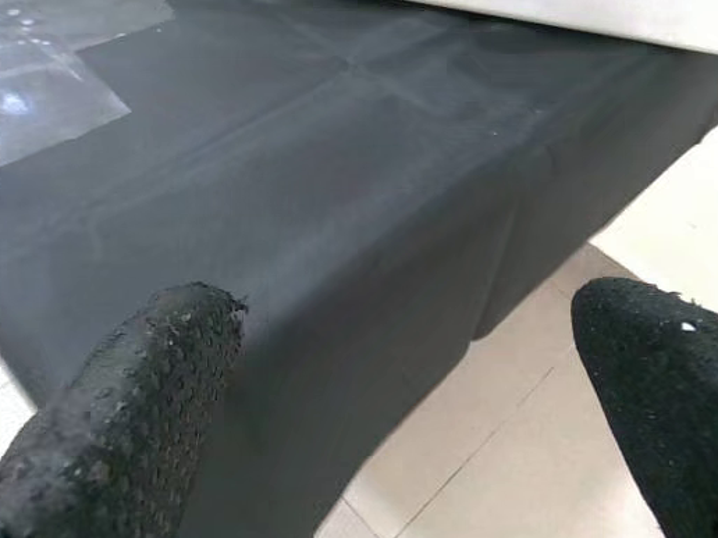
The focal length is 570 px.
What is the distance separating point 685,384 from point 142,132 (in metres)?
0.20

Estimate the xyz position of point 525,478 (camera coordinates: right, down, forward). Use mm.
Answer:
(256, 324, 871)

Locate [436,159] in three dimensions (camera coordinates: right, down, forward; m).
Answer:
(0.028, -0.040, 0.206)

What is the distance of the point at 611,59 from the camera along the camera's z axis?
246 mm

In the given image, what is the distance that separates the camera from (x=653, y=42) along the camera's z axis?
248 mm

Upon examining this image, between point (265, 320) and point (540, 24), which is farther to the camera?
point (540, 24)

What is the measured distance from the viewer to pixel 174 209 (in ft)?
0.61

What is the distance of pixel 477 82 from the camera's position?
0.23 metres

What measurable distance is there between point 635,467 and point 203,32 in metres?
0.24

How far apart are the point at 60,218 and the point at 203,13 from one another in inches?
5.12

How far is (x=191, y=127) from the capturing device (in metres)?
0.21

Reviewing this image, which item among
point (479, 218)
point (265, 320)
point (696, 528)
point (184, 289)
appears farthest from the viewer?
point (479, 218)

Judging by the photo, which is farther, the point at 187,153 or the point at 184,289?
the point at 187,153

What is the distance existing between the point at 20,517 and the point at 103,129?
186 mm

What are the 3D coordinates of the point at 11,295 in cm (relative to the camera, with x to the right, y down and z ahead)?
(-10.1, 0.8, 16.4)

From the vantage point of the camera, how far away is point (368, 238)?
183 mm

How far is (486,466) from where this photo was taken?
873mm

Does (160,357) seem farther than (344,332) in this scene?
No

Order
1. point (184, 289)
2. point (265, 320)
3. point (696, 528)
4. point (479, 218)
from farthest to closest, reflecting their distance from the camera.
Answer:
point (479, 218), point (265, 320), point (184, 289), point (696, 528)

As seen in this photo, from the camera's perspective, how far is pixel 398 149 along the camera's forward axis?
207mm

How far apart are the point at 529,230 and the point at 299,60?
0.400 feet

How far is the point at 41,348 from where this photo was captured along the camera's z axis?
0.15 metres
